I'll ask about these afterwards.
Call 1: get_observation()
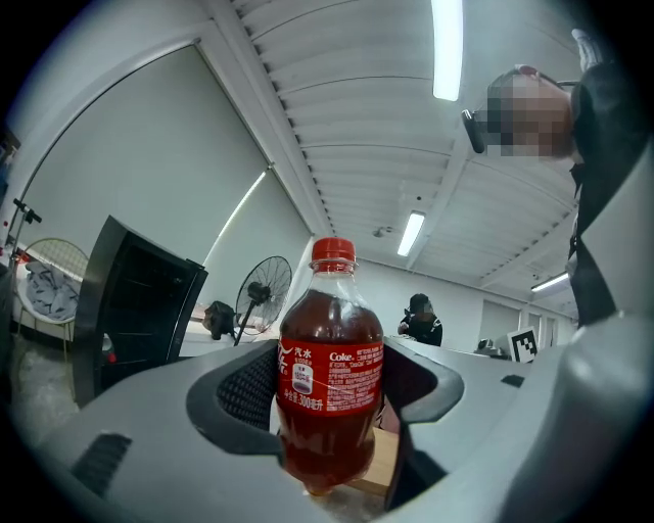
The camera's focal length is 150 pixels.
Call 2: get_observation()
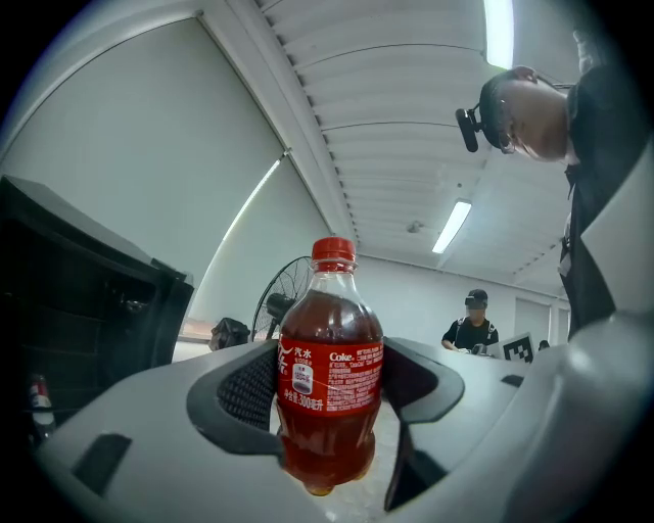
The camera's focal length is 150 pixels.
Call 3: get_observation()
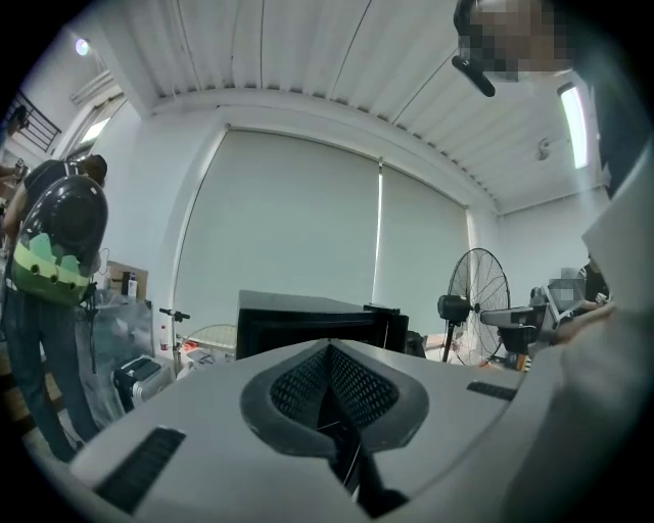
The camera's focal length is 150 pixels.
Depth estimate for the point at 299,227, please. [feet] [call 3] 4.4 feet
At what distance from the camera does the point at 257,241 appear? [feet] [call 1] 6.8 feet
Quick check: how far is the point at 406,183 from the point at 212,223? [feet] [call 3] 7.2 feet
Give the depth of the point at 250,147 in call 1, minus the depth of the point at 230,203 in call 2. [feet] 1.2 feet
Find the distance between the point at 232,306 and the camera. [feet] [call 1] 6.2 feet
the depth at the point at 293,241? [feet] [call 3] 4.3 feet
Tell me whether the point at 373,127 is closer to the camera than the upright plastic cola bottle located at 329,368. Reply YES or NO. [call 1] NO
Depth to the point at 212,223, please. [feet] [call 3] 3.8 feet
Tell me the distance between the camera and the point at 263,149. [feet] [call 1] 5.5 feet
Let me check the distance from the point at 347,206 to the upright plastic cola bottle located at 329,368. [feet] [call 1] 9.6 feet
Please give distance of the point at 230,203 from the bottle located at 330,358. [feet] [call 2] 4.9 feet
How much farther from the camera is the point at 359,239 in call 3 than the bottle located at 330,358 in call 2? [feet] 4.6 feet
